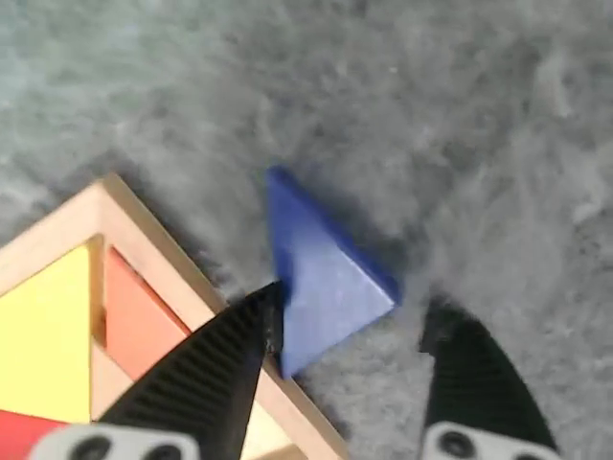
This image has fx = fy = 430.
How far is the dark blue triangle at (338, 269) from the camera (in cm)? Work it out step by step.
Real span ≈ 2.8 cm
Endpoints: (276, 272), (379, 268)
Apparent span = sqrt((379 - 276)^2 + (272 - 268)^2) = 103 px
Depth = focal length * real span / apparent span = 430 * 2.8 / 103 = 11.7 cm
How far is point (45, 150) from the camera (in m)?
0.119
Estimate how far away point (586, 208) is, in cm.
11.6
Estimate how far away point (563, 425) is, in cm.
15.0
